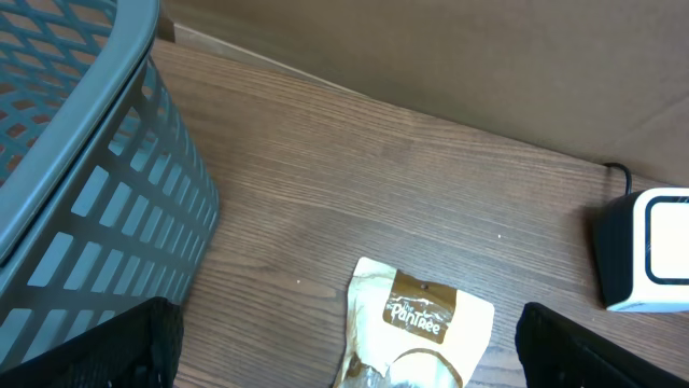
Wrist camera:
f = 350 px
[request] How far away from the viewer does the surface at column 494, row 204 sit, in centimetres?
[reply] The surface at column 494, row 204 sits about 42.9 centimetres away.
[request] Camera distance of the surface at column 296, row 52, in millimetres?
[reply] About 500 millimetres from the camera.
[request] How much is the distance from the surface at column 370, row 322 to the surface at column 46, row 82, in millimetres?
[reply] Straight line: 430 millimetres.
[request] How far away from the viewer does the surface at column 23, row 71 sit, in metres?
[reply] 0.371 metres or so.
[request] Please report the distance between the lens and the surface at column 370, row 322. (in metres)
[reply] That's 0.354 metres.
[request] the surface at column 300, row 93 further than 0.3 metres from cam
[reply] Yep
